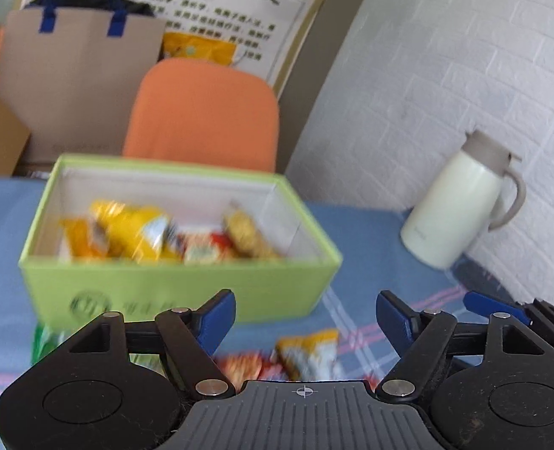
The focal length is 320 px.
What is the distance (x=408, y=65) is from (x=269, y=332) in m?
0.764

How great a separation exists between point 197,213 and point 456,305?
0.434 meters

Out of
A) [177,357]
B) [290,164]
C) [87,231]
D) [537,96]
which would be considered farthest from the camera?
[290,164]

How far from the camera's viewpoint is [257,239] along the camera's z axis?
0.322 meters

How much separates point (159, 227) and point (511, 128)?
25.23 inches

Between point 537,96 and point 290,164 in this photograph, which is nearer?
point 537,96

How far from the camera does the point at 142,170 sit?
1.073ft

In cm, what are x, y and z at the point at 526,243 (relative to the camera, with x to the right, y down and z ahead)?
(46.7, 3.7, 46.2)

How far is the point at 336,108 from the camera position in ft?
3.246

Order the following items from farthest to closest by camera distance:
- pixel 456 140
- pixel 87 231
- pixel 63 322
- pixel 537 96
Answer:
pixel 456 140, pixel 537 96, pixel 87 231, pixel 63 322

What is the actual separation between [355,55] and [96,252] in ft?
3.162

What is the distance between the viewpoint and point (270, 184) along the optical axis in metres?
0.408

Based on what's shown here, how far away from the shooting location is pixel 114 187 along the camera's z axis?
0.324 meters

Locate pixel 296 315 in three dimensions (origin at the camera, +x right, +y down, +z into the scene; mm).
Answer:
(20, 98, 332)

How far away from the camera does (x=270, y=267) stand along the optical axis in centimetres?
26.5

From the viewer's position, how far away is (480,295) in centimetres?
20.9

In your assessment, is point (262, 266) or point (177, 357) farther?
point (262, 266)

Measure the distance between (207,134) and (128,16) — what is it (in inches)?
14.06

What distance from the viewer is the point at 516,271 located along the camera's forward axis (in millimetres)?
476

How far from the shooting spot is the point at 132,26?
569 millimetres

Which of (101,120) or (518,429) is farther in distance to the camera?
(101,120)

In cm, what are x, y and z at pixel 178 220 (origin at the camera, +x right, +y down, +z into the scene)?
(-12.5, -0.6, 38.7)

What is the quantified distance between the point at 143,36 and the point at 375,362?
78.2cm
